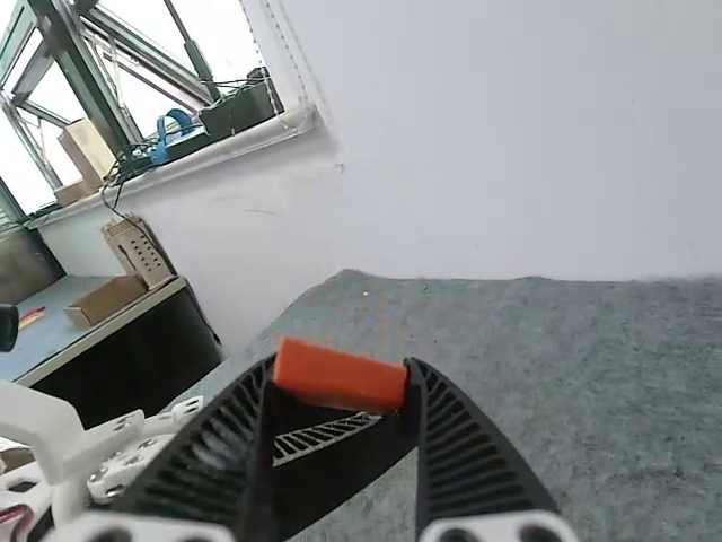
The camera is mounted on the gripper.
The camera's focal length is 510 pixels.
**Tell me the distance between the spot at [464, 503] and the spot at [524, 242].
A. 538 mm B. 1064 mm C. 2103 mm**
A. 538 mm

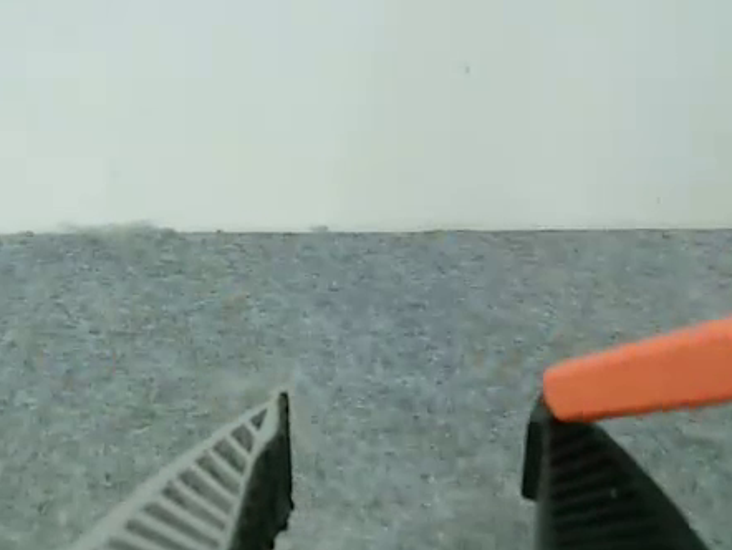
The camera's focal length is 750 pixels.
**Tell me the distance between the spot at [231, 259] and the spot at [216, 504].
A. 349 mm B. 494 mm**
A. 349 mm

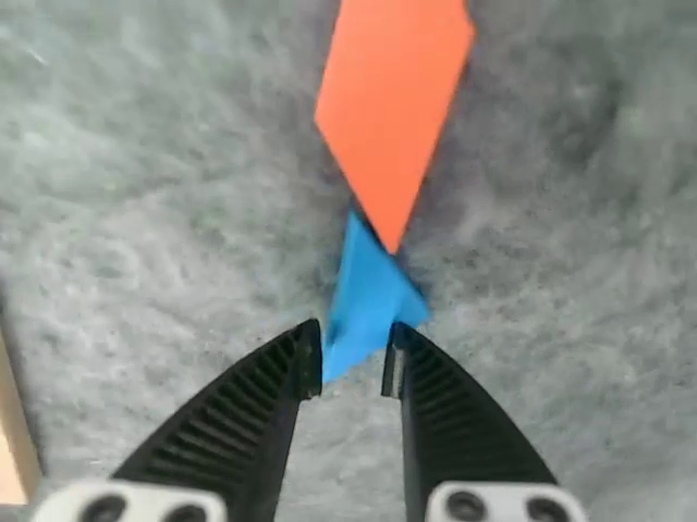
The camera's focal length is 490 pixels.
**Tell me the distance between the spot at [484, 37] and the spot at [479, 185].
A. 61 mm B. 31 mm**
B. 31 mm

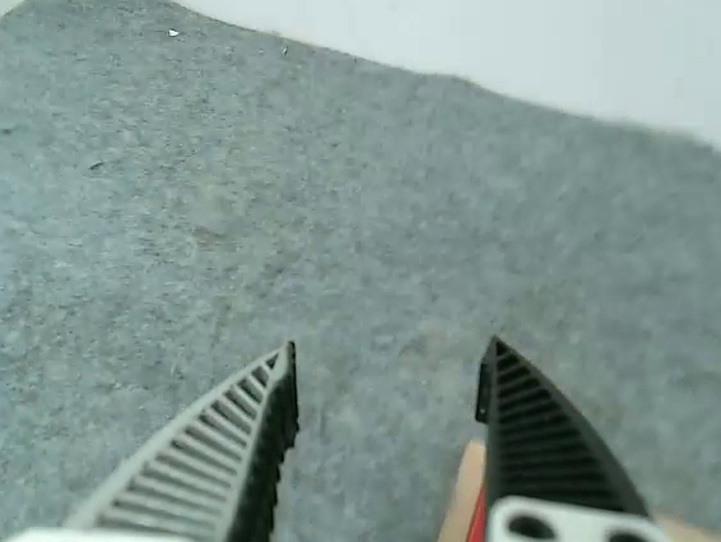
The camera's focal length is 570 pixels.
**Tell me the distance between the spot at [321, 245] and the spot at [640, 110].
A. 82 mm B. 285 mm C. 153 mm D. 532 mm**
B. 285 mm

